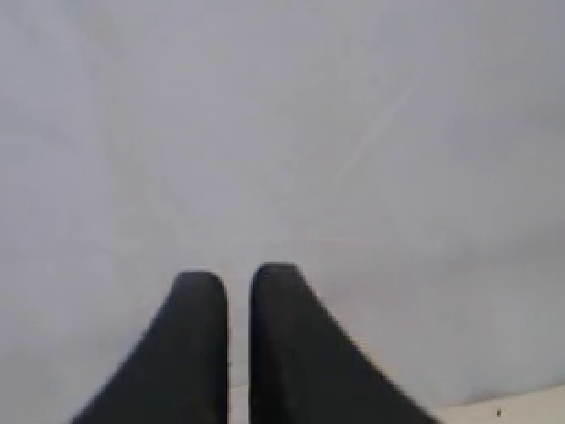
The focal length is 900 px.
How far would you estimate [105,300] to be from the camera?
0.732 metres

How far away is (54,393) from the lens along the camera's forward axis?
75.4 centimetres

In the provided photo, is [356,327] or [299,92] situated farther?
[356,327]

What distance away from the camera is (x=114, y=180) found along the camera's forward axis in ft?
2.311

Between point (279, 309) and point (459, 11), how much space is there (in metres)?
0.603

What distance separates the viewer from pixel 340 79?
0.684 metres

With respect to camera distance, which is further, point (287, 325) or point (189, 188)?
point (189, 188)

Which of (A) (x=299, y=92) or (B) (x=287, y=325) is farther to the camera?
(A) (x=299, y=92)

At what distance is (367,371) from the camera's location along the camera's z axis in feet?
0.298

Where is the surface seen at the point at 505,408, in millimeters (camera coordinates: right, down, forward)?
(168, 148, 730)

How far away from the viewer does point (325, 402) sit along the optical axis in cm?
8.3

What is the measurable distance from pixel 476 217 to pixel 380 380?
644 mm

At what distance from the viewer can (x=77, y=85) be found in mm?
682

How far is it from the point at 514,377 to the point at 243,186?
0.261 m

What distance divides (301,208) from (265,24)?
5.75 inches

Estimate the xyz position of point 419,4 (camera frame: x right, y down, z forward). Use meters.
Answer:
(0.101, -0.153, 0.669)

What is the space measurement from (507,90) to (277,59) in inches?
6.76

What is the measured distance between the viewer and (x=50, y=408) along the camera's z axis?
2.487ft

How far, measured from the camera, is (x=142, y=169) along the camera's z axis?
2.304 feet

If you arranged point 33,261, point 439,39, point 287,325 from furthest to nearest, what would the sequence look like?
point 33,261 → point 439,39 → point 287,325

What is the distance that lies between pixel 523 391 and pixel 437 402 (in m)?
0.067

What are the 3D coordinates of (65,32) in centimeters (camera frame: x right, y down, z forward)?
(-16.5, -13.7, 67.0)

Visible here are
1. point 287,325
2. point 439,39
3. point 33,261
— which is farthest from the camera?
point 33,261
